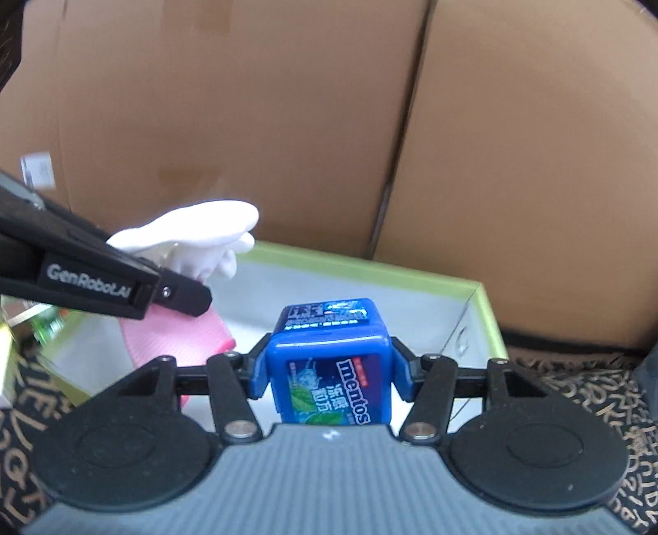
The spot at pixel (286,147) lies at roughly 19.8 centimeters from the camera.
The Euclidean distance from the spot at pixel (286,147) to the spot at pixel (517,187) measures 17.0 centimeters.
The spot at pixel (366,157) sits 19.9 centimeters from the camera.
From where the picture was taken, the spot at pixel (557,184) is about 18.0 centimeters away.
